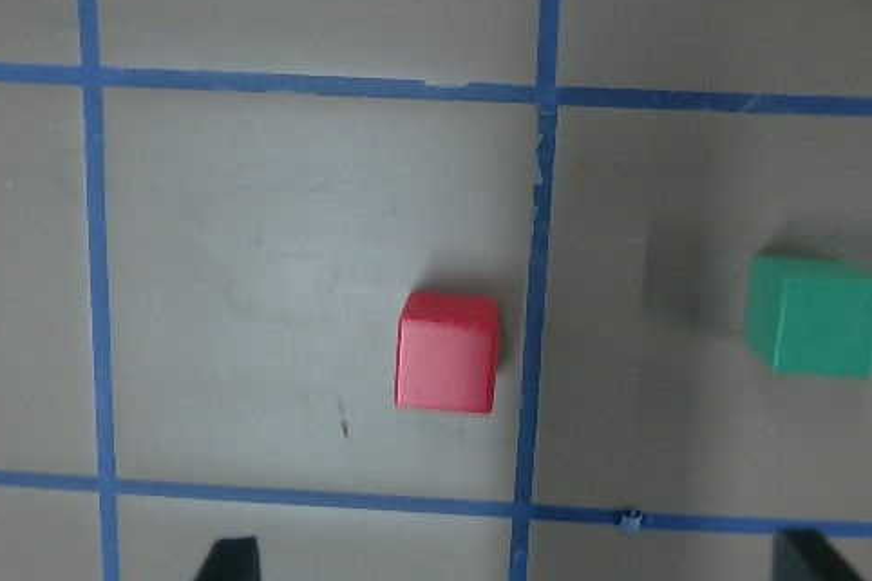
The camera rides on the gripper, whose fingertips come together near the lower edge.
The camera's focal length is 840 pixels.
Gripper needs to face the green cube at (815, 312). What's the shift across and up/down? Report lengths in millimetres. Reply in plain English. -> The alignment correction needed for the green cube at (815, 312) in the gripper frame is 161 mm right and 3 mm up.
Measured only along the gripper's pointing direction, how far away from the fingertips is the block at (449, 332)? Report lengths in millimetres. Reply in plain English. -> Only counting the approach direction, the block at (449, 332) is forward of the fingertip plane by 249 mm.
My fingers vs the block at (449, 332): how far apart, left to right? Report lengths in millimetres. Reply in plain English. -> I need to move sideways to line up with the block at (449, 332), and the move is 12 mm left.
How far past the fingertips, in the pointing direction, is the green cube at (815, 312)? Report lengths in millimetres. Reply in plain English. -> The remaining forward travel before the fingers are even with the green cube at (815, 312) is 240 mm.
